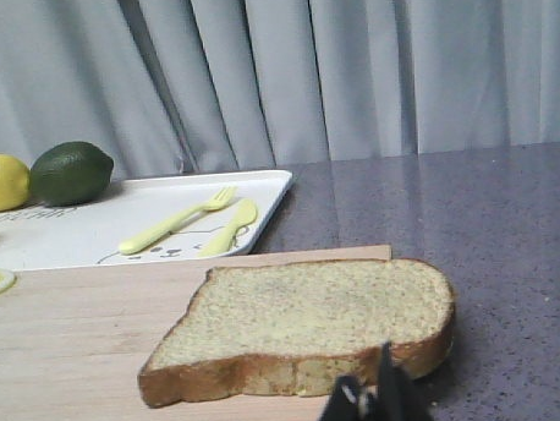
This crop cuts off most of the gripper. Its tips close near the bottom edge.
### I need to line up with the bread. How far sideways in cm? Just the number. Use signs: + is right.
-2.9

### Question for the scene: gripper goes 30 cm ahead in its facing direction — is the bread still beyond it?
No.

